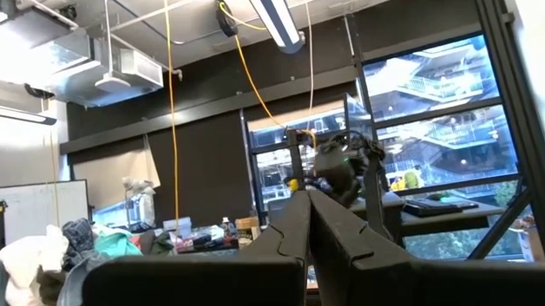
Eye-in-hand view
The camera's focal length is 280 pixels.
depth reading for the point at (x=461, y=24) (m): 2.81
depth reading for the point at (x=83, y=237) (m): 1.22
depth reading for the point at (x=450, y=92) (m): 2.88
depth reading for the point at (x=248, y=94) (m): 3.29
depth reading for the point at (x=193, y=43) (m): 3.20
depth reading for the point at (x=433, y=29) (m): 2.87
